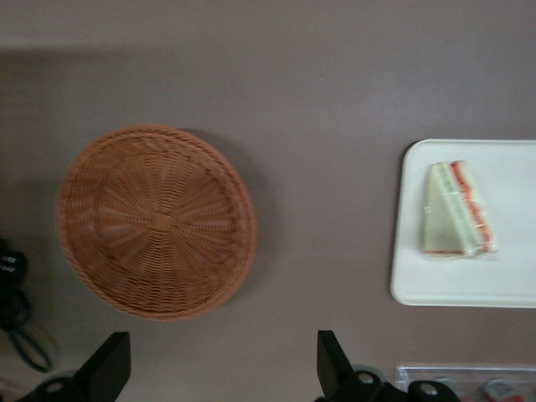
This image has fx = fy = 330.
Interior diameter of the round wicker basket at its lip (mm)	275
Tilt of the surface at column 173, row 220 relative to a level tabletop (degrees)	3
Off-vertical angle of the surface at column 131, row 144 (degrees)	32
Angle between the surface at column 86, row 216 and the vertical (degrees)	33
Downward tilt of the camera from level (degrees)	78
